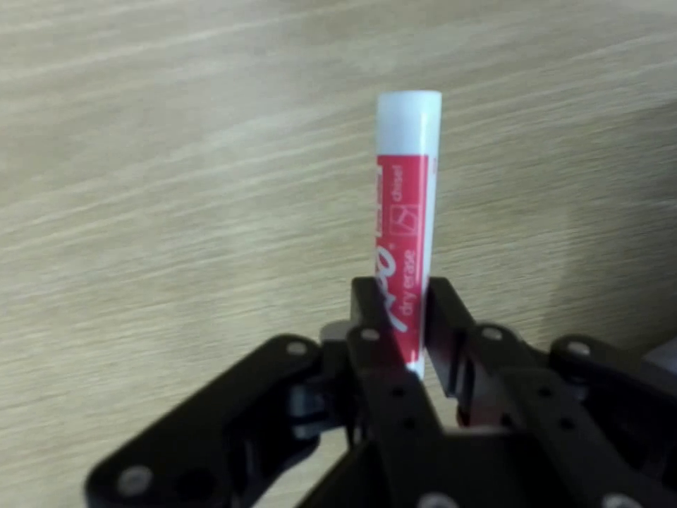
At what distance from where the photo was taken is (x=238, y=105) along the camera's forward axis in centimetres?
22.4

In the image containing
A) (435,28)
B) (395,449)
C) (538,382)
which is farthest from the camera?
(435,28)

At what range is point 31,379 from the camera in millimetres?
242

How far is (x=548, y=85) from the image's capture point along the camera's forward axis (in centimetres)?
22.6

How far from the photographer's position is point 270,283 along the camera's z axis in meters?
0.237

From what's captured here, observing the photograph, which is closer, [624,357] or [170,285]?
[624,357]

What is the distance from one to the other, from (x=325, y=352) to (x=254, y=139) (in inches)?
5.04

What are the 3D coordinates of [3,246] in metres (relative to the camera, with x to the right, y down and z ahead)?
(-0.156, -0.003, 0.232)

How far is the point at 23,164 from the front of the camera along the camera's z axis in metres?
0.226

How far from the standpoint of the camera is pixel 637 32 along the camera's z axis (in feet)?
0.734

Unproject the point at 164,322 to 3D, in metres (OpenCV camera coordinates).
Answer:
(-0.082, 0.032, 0.239)

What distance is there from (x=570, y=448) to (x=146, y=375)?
20.7 cm

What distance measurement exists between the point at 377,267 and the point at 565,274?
11.9cm

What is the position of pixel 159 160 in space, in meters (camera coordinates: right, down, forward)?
(-0.080, -0.042, 0.227)

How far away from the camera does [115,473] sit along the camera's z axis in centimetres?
8.1

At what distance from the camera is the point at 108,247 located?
233 mm

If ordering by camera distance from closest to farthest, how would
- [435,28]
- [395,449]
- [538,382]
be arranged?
1. [395,449]
2. [538,382]
3. [435,28]

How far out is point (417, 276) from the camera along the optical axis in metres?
0.158

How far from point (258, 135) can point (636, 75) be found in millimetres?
162

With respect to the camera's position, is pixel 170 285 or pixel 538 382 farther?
pixel 170 285

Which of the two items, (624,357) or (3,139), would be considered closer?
(624,357)

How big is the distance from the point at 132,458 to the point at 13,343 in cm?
19.7

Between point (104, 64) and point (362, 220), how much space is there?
0.132 meters
